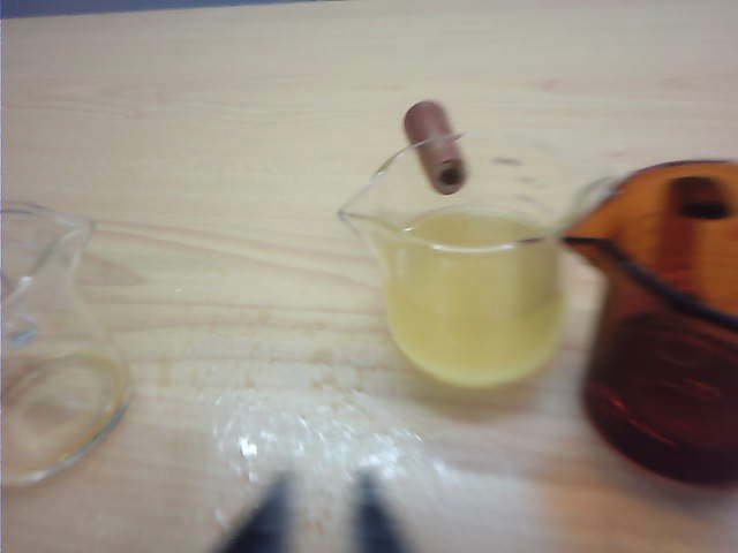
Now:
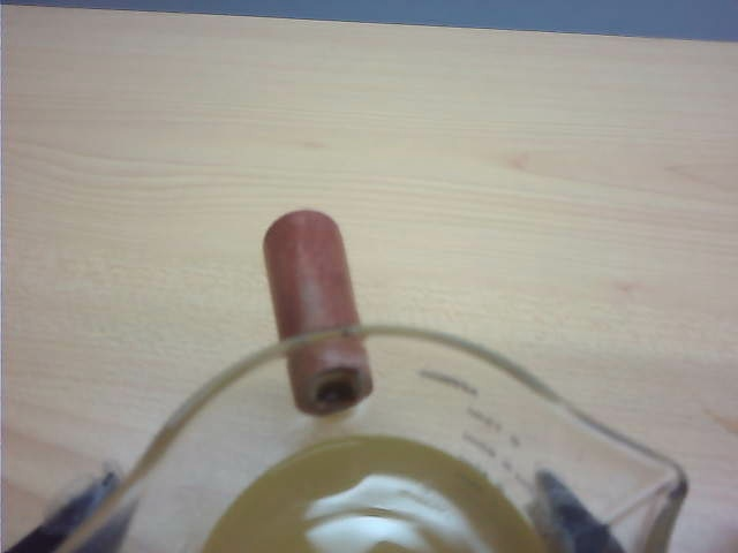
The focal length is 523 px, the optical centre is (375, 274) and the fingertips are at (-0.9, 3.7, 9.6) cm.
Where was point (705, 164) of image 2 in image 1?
[695, 75]
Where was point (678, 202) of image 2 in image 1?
[667, 102]
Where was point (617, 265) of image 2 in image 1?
[613, 142]
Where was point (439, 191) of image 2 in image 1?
[488, 109]
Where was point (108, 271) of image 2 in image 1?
[276, 168]
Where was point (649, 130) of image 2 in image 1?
[655, 55]
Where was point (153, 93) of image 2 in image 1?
[274, 64]
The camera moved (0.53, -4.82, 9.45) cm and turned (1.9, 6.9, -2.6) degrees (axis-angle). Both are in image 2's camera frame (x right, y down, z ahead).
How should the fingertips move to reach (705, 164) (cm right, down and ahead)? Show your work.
In image 1: (695, 75)
Lens distortion: small
With the camera's turn undone = (695, 75) rotated by (-1.9, -6.9, 2.6) degrees = (619, 119)
Parallax in x = 619 - 705 = -86 px
Pixels from centre = 619 - 375 = 244 px
Depth = (focal length * move right - pixels from centre * move ahead) / parallax = (523 * 0.53 - 244 * 9.45) / (-86) = (277.19 - 2305.8) / (-86) = -2028.61 / (-86) = 23.6 cm
Right of the camera = (x - centre x) * depth / focal length = (705 - 375) * 23.6 / 523 = 14.9 cm
Down from the camera = (y - centre y) * depth / focal length = (164 - 274) * 23.6 / 523 = -5.0 cm
Offset = (right, down, depth) - fingertips = (14.9, -5.0, 23.6) - (-0.9, 3.7, 9.6) = (15.8, -8.7, 14.0) cm
Between the fingers? no
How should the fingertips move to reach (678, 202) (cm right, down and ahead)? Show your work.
In image 1: (667, 102)
Lens distortion: small
With the camera's turn undone = (667, 102) rotated by (-1.9, -6.9, 2.6) degrees = (593, 141)
Parallax in x = 593 - 678 = -85 px
Pixels from centre = 593 - 375 = 218 px
Depth = (focal length * move right - pixels from centre * move ahead) / parallax = (523 * 0.53 - 218 * 9.45) / (-85) = (277.19 - 2060.1) / (-85) = -1782.91 / (-85) = 21.0 cm
Right of the camera = (x - centre x) * depth / focal length = (678 - 375) * 21.0 / 523 = 12.2 cm
Down from the camera = (y - centre y) * depth / focal length = (202 - 274) * 21.0 / 523 = -2.9 cm
Offset = (right, down, depth) - fingertips = (12.2, -2.9, 21.0) - (-0.9, 3.7, 9.6) = (13.1, -6.6, 11.4) cm
Between the fingers? no
